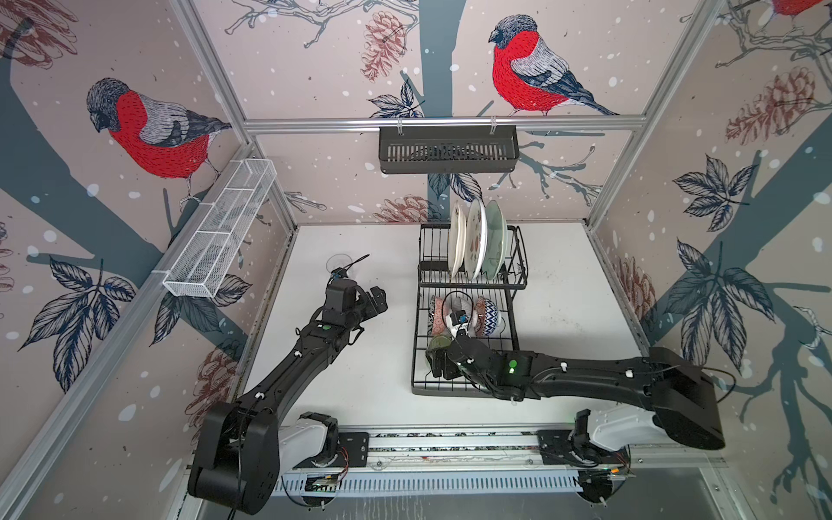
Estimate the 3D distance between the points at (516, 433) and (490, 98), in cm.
91.0
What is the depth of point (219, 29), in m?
0.78
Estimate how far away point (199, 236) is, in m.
0.73
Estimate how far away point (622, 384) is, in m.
0.47
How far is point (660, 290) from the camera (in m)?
0.91
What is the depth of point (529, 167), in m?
1.11
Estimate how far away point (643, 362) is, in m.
0.47
